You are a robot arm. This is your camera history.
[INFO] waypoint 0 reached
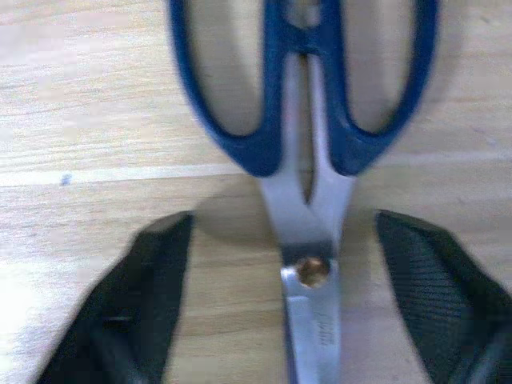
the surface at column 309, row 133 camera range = 9.3 cm
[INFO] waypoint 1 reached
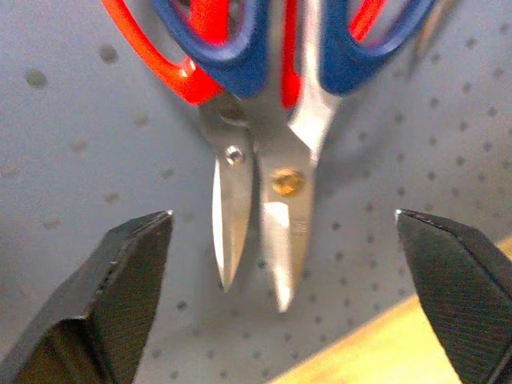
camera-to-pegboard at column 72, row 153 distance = 12.4 cm
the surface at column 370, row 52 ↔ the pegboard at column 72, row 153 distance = 11.5 cm
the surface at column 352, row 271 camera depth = 21.0 cm
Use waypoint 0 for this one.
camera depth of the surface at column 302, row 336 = 9.4 cm
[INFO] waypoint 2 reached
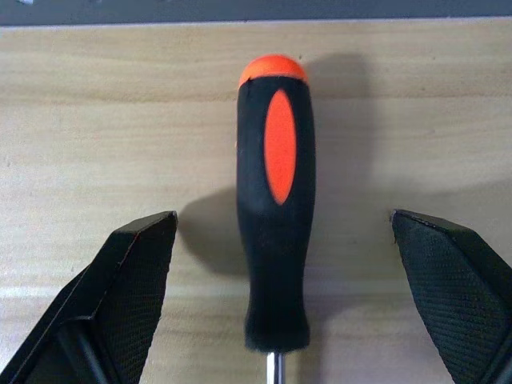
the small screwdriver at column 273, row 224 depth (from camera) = 8.7 cm
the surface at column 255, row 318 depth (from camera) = 8.7 cm
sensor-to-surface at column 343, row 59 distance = 11.6 cm
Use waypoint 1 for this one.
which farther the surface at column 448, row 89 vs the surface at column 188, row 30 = the surface at column 448, row 89
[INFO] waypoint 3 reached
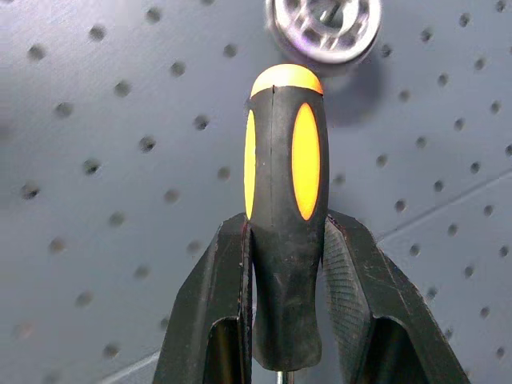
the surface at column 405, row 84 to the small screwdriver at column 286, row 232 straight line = 12.1 cm
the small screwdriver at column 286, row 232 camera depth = 8.2 cm
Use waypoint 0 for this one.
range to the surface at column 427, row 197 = 10.1 cm
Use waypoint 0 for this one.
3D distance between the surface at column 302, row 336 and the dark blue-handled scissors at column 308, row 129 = 6.2 cm
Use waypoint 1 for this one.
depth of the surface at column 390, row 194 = 19.1 cm
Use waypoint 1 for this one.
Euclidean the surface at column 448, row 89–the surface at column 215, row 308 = 18.2 cm
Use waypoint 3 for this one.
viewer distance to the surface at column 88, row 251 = 12.8 cm
